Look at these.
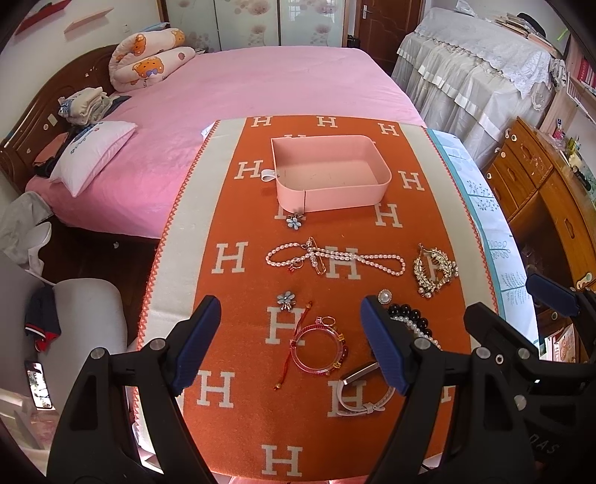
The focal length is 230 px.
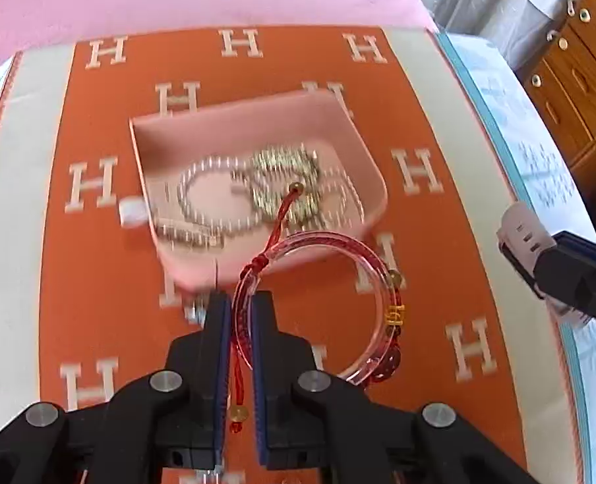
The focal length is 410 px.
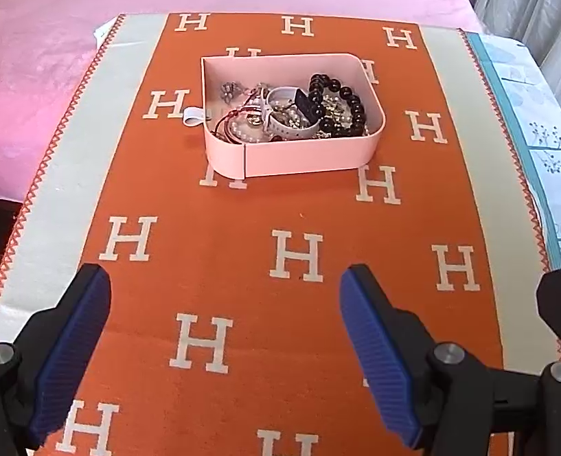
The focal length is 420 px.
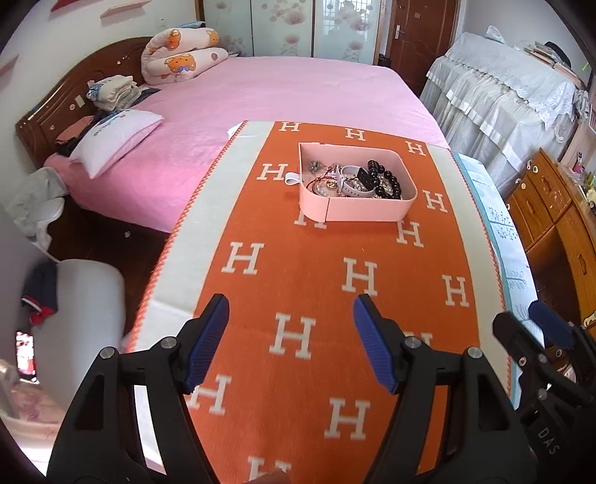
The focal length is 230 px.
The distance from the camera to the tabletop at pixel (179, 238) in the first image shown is 31.6 cm.
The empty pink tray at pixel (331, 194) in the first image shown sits 31.1 cm from the camera.
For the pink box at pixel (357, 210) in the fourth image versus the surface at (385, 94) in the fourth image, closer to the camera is the pink box at pixel (357, 210) in the fourth image.
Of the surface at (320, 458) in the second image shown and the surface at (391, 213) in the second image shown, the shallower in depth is the surface at (320, 458) in the second image shown.
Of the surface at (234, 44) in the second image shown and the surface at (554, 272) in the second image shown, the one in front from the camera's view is the surface at (554, 272) in the second image shown.
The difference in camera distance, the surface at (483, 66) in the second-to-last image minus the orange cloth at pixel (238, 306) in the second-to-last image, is 19.2 cm.
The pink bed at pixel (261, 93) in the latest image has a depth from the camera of 95.6 cm.
